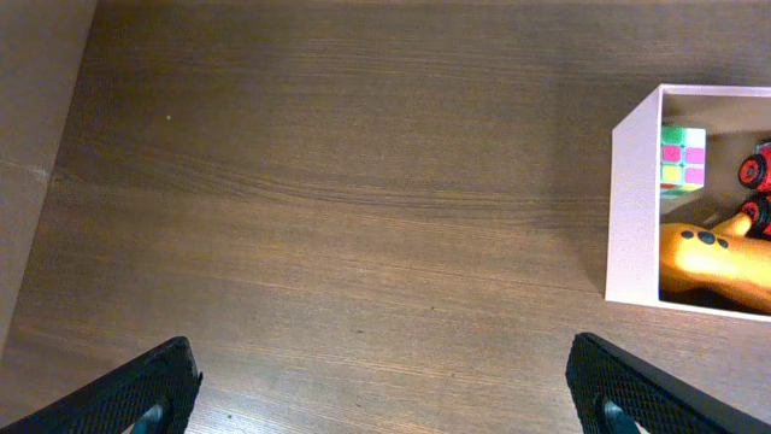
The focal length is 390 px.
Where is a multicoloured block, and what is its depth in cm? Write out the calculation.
Pixel: (683, 140)
Edge pixels: (683, 128), (683, 194)
Span in pixels = 194 - 128 = 66 px
True span ≈ 6.2 cm
Distance from the camera = focal length · true span / span in pixels = 390 · 6.2 / 66 = 36.6 cm
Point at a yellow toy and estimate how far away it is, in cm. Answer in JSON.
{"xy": [716, 259], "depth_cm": 33.0}
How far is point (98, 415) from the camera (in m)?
0.064
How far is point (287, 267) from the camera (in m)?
0.465
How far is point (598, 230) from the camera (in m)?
0.416
